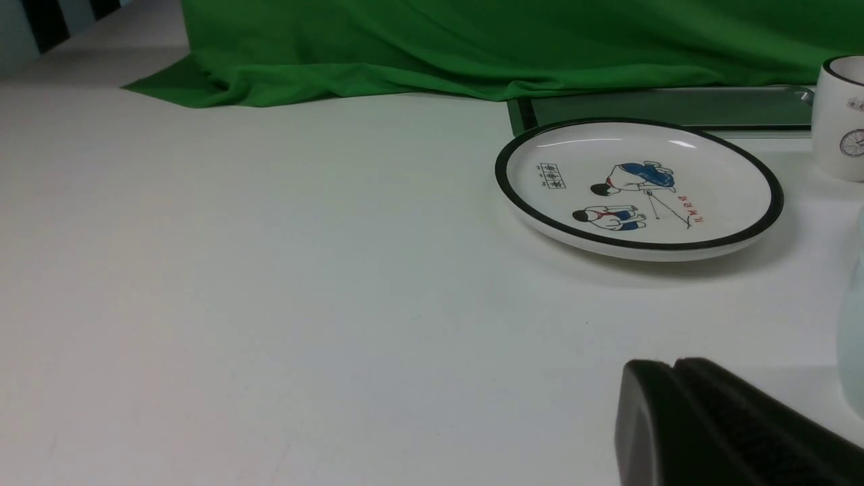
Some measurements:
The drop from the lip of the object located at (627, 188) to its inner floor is 17 mm.
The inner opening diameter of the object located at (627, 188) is 174 mm.
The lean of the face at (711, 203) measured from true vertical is 82 deg.
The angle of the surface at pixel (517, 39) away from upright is 3 deg.
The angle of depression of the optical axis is 34 deg.
